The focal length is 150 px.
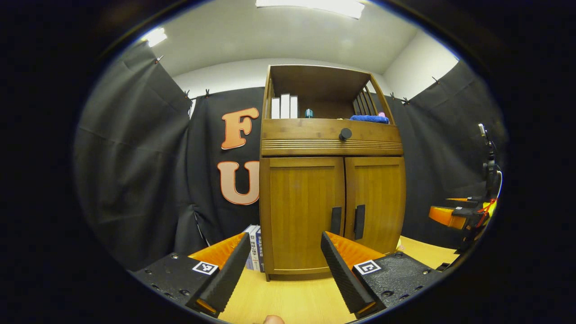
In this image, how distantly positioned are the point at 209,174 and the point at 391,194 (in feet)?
3.53

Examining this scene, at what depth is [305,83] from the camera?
761mm

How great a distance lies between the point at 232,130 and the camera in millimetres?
933

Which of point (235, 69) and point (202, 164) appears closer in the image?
point (202, 164)

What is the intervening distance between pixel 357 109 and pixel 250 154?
826 mm

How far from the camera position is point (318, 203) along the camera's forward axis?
44.0 centimetres

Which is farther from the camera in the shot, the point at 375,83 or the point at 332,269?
the point at 375,83

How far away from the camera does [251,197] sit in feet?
2.93

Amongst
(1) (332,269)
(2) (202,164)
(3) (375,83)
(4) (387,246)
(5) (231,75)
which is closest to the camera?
(1) (332,269)

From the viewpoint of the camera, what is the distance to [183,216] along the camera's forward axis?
71.5cm

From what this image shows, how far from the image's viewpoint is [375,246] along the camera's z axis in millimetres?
397

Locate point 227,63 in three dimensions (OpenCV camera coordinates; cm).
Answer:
(-93.1, -179.5, 157.4)

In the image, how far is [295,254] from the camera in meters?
0.41

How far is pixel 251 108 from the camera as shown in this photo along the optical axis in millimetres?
958

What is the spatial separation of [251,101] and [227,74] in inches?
45.04

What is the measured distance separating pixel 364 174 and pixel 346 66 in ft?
7.70

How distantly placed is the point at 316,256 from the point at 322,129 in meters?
0.52

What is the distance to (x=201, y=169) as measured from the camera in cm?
90.6

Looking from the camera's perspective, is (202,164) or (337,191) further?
(202,164)

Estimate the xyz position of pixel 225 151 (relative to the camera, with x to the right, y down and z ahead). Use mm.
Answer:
(-423, -96, 919)

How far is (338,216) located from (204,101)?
52.79 inches

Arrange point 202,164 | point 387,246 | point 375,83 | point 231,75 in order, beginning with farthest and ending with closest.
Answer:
point 231,75 > point 202,164 > point 375,83 > point 387,246

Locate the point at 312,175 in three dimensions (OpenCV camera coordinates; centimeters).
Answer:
(8.3, 4.2, 45.5)
